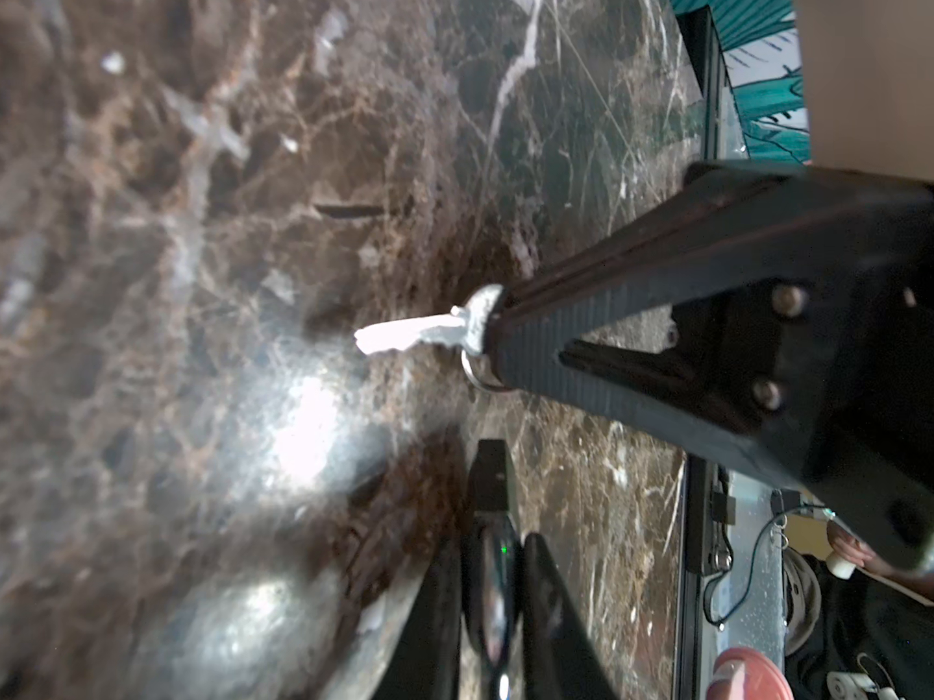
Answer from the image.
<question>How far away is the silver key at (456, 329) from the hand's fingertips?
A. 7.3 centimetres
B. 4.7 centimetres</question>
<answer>B.</answer>
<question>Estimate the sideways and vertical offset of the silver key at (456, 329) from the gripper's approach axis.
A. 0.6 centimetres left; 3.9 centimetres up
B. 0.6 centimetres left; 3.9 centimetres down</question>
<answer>A.</answer>
